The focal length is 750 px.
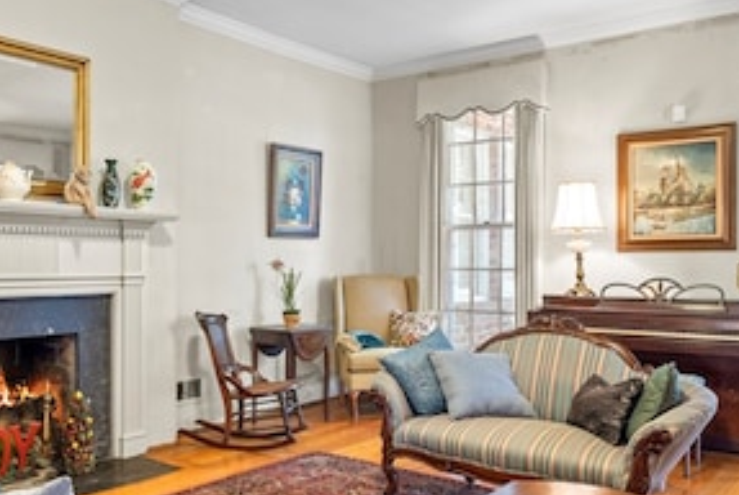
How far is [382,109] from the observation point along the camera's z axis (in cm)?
694

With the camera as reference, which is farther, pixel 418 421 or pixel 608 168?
pixel 608 168

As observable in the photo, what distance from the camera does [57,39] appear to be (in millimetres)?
4001

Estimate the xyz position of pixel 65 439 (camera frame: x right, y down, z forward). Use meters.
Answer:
(-1.70, 1.08, 3.96)

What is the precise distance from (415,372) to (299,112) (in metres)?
3.05

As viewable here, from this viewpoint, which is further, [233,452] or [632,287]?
[632,287]

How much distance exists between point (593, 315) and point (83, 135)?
11.2 ft

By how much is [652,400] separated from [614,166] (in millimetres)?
2723

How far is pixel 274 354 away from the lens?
5588mm

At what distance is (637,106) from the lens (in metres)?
5.67

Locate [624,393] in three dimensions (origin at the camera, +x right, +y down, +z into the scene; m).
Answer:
(1.10, 0.65, 3.49)

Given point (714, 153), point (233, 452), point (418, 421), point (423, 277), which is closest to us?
point (418, 421)

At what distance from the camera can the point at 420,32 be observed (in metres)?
5.84

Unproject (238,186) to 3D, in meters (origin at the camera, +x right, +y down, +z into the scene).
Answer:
(-1.01, -0.45, 5.58)

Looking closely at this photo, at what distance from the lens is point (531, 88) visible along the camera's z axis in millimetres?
6028

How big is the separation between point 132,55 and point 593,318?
3.37m

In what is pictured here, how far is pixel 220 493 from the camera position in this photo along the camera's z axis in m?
3.71

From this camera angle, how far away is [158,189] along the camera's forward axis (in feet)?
15.1

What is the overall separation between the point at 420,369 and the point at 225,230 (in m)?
2.21

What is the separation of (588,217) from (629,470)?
257 centimetres

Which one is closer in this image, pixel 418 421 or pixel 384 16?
pixel 418 421

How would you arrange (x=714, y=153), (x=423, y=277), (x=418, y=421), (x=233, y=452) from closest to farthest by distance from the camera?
(x=418, y=421) → (x=233, y=452) → (x=714, y=153) → (x=423, y=277)

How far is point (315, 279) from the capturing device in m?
6.32
